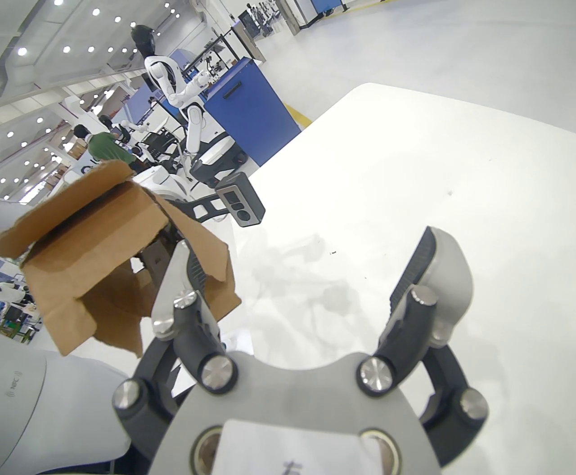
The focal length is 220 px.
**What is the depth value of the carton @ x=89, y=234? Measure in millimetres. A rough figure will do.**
Approx. 117 mm

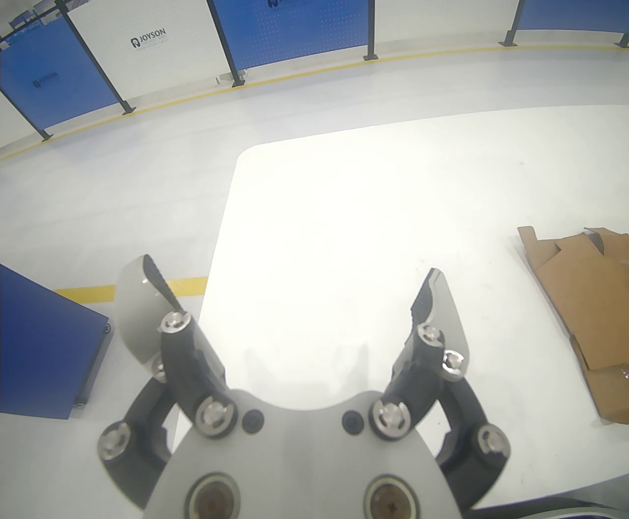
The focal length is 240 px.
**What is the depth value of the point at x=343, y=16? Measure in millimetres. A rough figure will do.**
Approx. 2110 mm

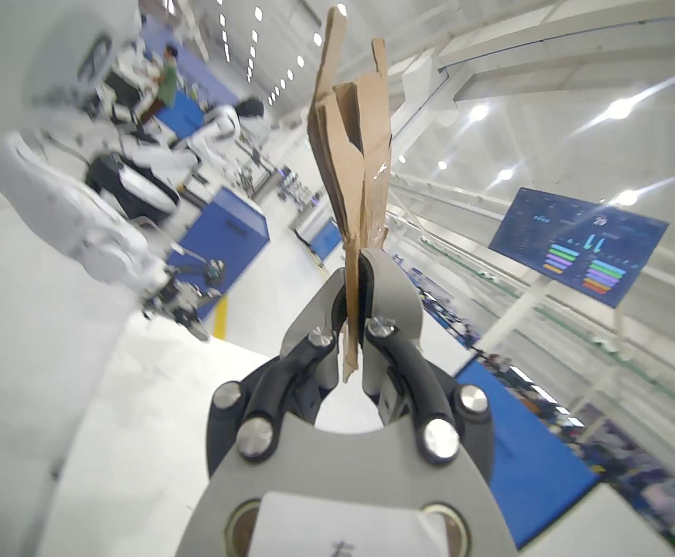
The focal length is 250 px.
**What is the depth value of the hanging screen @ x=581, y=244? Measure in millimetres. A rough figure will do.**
Approx. 2511 mm

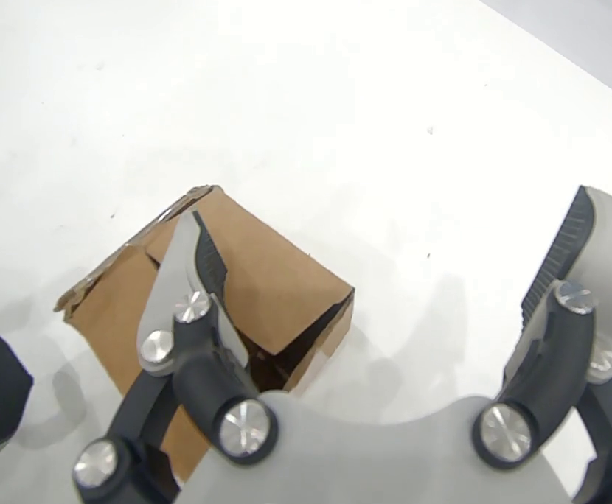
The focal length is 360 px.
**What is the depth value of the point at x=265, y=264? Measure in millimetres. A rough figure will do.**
Approx. 139 mm

